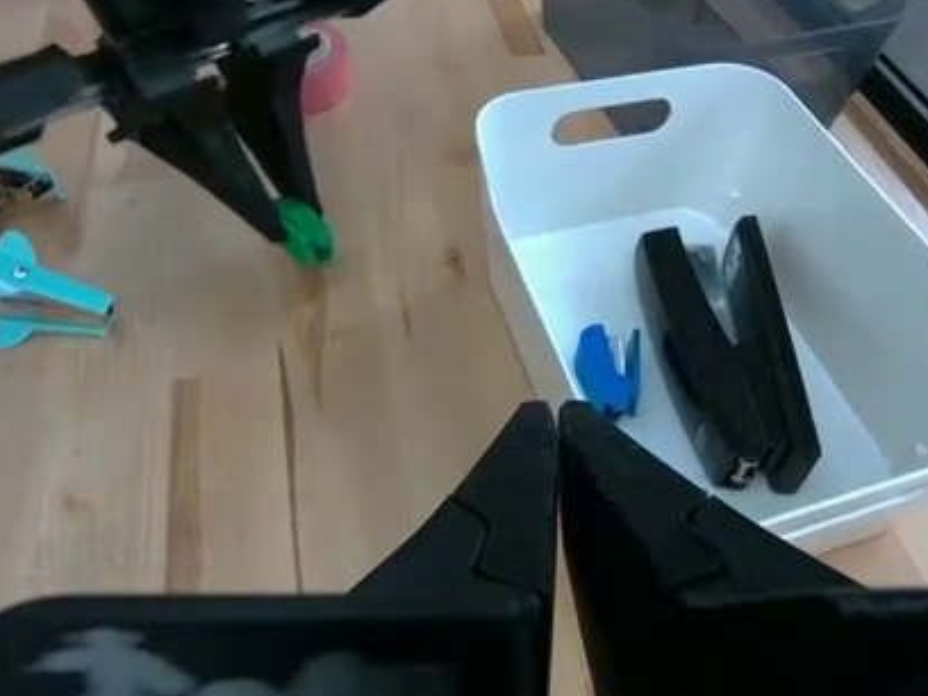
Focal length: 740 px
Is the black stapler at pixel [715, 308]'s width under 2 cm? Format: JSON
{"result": false}
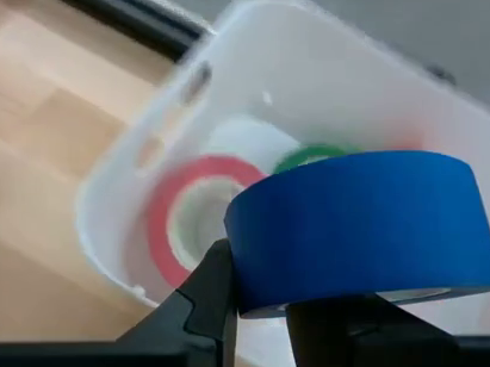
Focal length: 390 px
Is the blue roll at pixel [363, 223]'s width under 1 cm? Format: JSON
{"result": false}
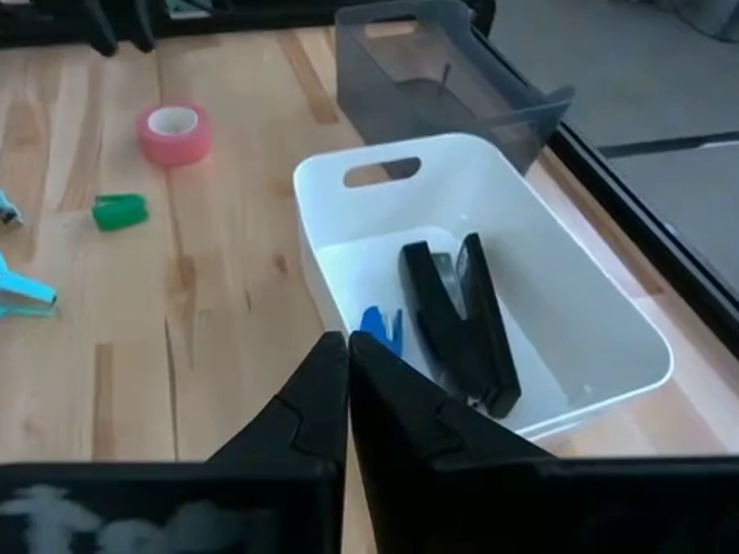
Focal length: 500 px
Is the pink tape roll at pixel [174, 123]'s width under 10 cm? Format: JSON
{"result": true}
